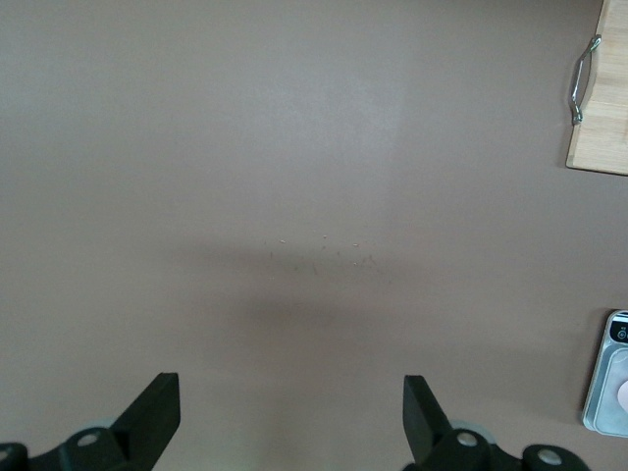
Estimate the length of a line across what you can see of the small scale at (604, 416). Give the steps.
True size ≈ 16.4 cm
Opposite edges: (605, 329), (605, 434)
Size in pixels = 434 - 329 = 105 px
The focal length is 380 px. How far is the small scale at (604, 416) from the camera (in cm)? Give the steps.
Distance from the camera = focal length · true size / size in pixels = 380 · 16.4 / 105 = 59.4 cm
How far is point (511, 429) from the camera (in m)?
0.626
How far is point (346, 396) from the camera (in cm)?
62.0
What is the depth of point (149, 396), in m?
0.128
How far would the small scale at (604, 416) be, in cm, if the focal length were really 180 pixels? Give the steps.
Distance from the camera = focal length · true size / size in pixels = 180 · 16.4 / 105 = 28.1 cm
